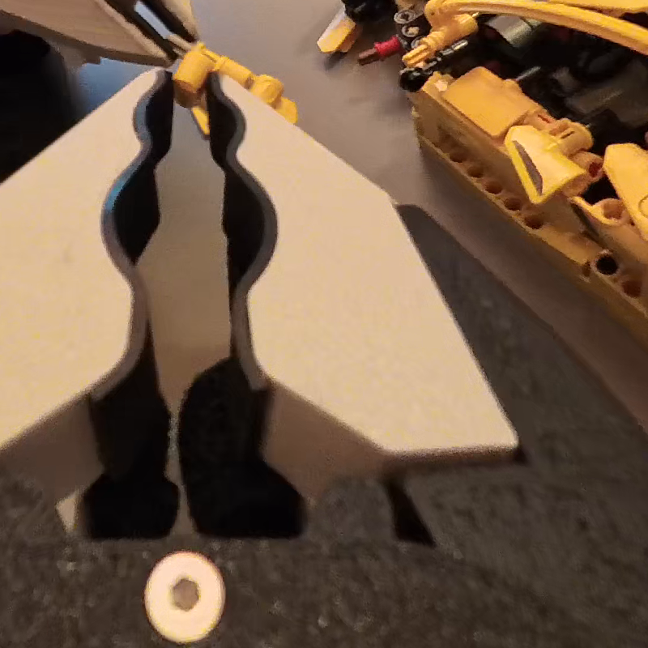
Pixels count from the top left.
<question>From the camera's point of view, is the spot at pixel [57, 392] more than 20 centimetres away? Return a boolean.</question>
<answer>false</answer>
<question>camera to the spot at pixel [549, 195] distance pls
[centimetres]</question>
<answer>about 16 centimetres</answer>
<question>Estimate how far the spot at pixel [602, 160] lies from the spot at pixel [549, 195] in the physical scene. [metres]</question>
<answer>about 0.02 metres</answer>
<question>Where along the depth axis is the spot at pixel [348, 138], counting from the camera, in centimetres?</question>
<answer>about 24 centimetres</answer>
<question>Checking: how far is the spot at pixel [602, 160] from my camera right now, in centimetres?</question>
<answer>about 17 centimetres</answer>
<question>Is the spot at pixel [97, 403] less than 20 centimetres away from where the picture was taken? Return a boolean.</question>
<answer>true</answer>
